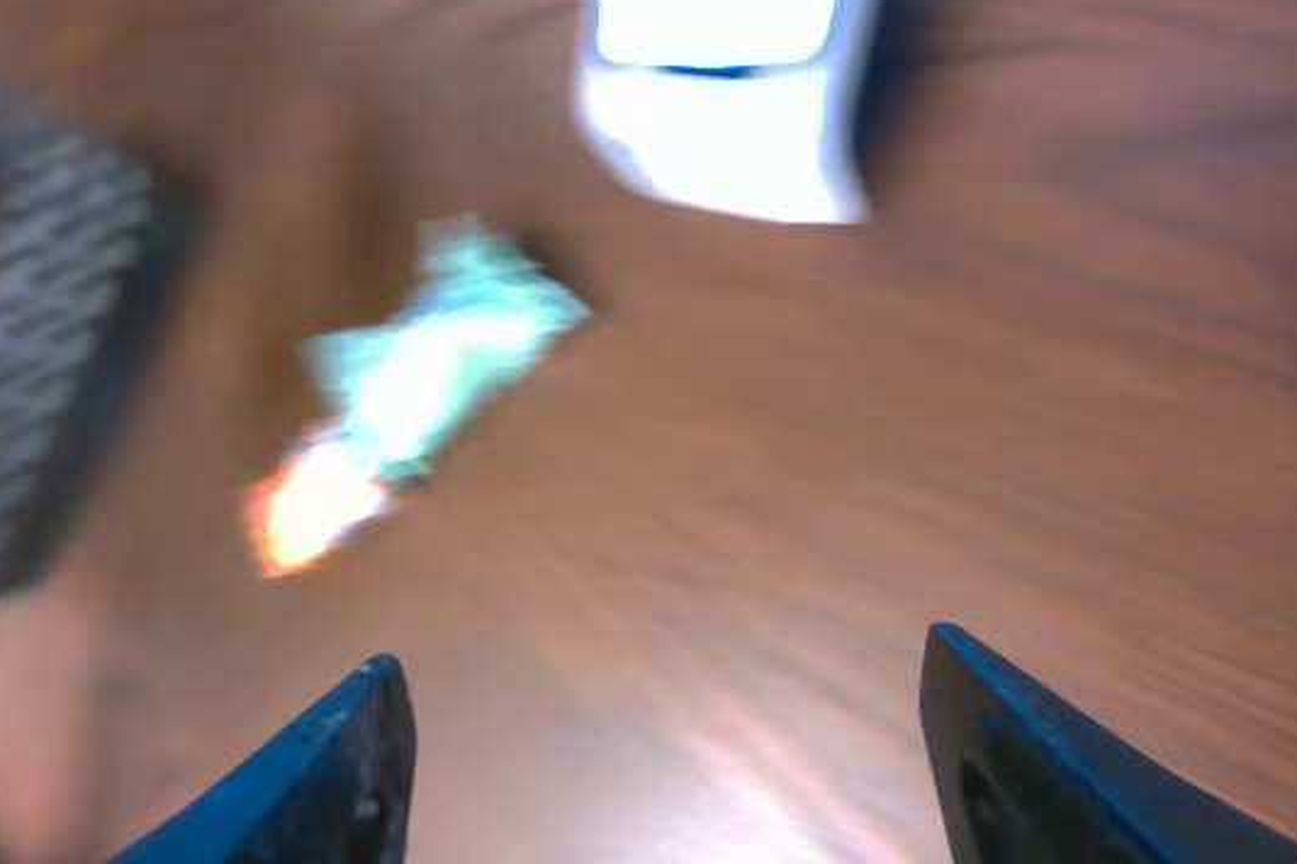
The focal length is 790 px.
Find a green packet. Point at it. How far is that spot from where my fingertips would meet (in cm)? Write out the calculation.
Where the fingertips would meet: pixel (643, 712), depth ≈ 9.5 cm
Green packet: pixel (405, 373), depth ≈ 35.4 cm
Ahead = object depth - fingertip depth = 35.4 - 9.5 = 25.9 cm
Right of the fingertips ≈ -10.7 cm
Down from the fingertips ≈ -5.7 cm
Straight-line distance = √(ahead² + right² + down²) = √(25.9² + (-10.7)² + (-5.7)²) = 28.6 cm
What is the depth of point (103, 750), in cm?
49.2
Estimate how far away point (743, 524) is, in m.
0.295
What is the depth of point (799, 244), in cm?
30.4
